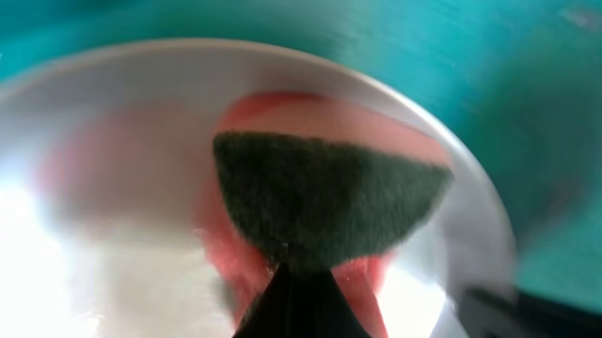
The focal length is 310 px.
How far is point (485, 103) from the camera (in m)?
0.099
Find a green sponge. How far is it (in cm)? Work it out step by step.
Location: (326, 200)
Endpoints: (222, 195), (417, 221)
Span in pixels = sqrt((417 - 222)^2 + (221 - 195)^2) = 197 px
True span: about 6.8 cm
Distance = focal length * true span / span in pixels = 310 * 6.8 / 197 = 10.7 cm
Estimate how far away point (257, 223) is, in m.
0.099
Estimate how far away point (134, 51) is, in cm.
8.4
